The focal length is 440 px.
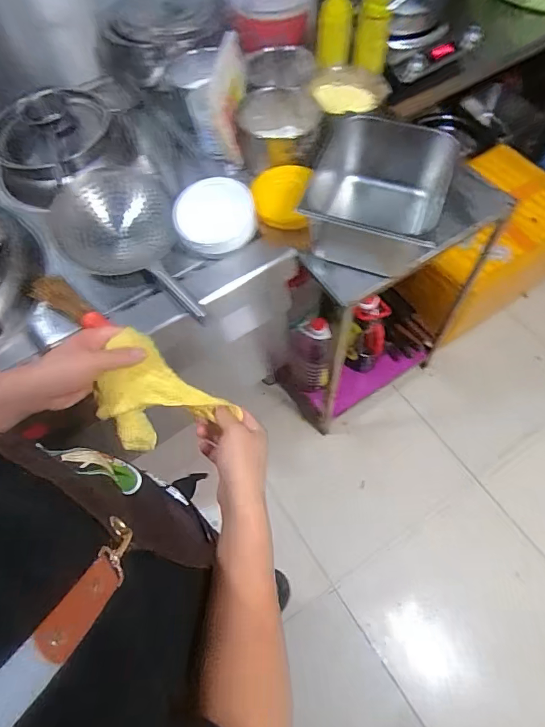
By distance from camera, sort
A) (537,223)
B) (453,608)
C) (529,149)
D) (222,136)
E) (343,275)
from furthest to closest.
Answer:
(529,149) > (537,223) > (453,608) > (222,136) > (343,275)

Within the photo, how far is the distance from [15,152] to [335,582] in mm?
1503

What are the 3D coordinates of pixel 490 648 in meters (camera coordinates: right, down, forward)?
(0.612, 0.800, 1.244)

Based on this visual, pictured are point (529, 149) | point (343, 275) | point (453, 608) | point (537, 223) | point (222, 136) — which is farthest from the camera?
point (529, 149)

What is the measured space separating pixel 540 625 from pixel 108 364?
142.6 centimetres

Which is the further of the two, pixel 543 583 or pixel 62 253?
pixel 543 583

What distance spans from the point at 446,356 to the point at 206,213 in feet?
3.995

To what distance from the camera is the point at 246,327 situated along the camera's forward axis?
1187mm

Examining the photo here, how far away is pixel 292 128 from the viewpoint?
1.129m

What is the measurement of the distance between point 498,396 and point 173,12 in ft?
5.437

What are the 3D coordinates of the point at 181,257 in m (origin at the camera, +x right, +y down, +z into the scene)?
(-0.211, -0.247, 1.030)

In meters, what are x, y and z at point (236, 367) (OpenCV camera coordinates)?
(-0.132, 0.014, 1.620)

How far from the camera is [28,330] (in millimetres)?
978

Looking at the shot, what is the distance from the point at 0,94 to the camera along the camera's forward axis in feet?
3.972

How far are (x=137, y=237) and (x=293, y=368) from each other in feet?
2.362

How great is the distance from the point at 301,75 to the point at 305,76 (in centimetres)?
1.1

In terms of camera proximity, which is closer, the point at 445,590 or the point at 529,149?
the point at 445,590

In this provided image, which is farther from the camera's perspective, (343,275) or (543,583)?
(543,583)

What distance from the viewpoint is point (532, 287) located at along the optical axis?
188.8 centimetres

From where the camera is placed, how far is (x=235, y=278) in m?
0.985

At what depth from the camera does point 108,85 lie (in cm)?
134.2

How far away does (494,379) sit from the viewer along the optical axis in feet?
5.701

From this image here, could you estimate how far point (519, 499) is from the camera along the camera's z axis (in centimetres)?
154.7
